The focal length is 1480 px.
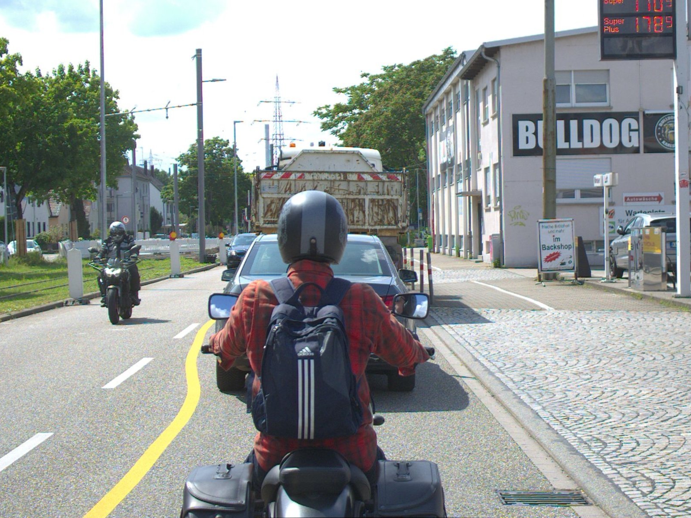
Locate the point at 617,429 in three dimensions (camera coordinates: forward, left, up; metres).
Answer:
(10.94, -2.02, -1.25)

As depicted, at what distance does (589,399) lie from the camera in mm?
12946

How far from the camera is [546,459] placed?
1005cm

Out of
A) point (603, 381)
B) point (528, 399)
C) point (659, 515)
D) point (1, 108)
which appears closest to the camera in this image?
point (659, 515)

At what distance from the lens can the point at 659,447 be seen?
1013 centimetres

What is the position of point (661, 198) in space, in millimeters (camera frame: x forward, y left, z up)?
(49515, -10595, 2005)

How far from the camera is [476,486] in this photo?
8947mm

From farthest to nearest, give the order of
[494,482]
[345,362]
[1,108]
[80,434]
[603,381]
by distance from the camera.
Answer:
[1,108] → [603,381] → [80,434] → [494,482] → [345,362]

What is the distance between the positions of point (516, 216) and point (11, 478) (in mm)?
41321

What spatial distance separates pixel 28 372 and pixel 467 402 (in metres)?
5.31

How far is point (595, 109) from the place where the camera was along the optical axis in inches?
1947

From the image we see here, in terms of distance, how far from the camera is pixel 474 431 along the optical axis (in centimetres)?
1129

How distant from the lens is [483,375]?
1555 cm

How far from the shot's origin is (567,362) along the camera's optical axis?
16.2 m

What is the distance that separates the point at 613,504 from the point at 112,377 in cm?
789

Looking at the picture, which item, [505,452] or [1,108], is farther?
[1,108]

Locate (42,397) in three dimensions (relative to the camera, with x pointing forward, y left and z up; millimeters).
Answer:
(13538, 2764, -1257)

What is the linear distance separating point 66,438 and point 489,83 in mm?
49354

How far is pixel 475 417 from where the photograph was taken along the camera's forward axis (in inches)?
476

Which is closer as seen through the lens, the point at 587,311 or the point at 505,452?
the point at 505,452

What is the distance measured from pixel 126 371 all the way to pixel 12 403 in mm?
2578

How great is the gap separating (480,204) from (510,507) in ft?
183

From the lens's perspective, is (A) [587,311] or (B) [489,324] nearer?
(B) [489,324]
